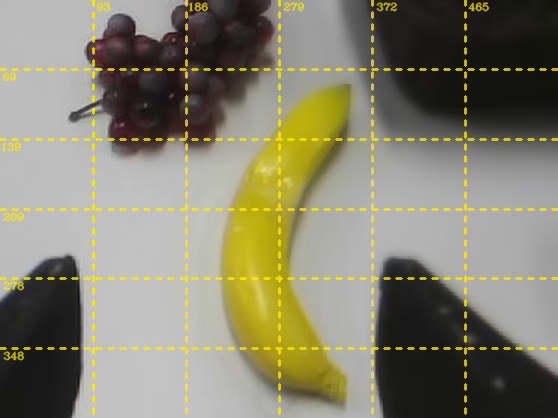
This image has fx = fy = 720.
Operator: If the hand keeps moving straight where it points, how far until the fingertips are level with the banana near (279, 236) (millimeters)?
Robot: 228 mm
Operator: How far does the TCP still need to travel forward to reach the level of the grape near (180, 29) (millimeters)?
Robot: 374 mm
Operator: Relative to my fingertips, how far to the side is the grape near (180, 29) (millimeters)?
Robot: Left: 27 mm
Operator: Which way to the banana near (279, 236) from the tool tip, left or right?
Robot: Right
